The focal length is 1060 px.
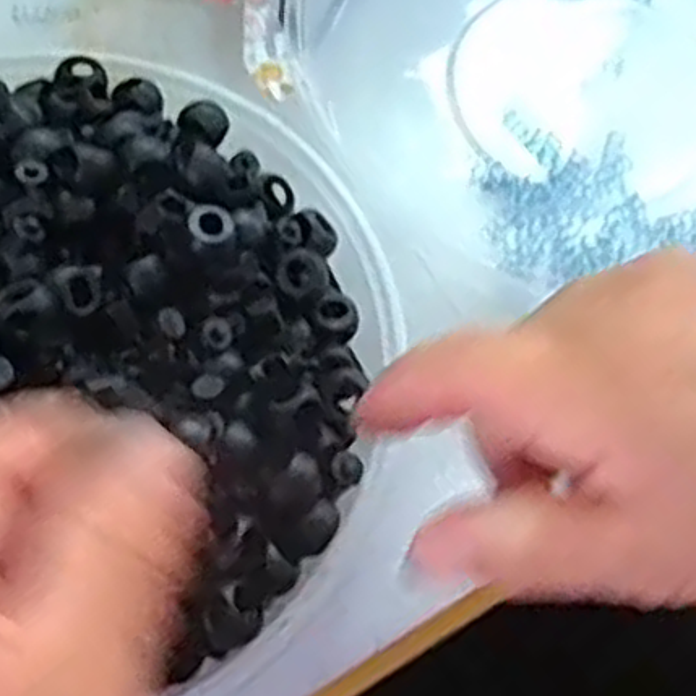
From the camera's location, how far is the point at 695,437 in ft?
0.696

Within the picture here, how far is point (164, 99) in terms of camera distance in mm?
362

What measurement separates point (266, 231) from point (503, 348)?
12.3 centimetres

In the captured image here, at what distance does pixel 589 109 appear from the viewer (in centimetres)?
41.2

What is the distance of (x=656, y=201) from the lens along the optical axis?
391 millimetres

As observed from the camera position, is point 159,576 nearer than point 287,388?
Yes

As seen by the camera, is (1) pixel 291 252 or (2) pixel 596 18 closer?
(1) pixel 291 252

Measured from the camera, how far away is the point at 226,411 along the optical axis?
31.4 centimetres

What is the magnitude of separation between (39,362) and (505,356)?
140 mm

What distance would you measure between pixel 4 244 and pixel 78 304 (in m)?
0.028

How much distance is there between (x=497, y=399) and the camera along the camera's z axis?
8.89 inches

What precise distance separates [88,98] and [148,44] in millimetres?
90

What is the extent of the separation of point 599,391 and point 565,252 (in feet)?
0.576

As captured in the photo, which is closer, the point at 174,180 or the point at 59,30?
the point at 174,180

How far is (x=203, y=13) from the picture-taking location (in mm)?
425

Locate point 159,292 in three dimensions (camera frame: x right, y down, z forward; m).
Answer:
(-0.057, -0.017, 0.321)

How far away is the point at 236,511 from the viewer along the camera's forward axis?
29.9 cm

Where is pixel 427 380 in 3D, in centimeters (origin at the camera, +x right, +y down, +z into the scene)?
(1.8, 0.7, 23.6)

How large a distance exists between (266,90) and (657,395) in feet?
0.703

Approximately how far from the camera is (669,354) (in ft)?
0.705

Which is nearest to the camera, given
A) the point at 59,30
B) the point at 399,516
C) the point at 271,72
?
the point at 399,516

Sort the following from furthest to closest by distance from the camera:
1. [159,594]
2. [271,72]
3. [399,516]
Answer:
[271,72]
[399,516]
[159,594]

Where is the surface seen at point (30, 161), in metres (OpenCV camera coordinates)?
(-0.096, -0.056, 0.316)
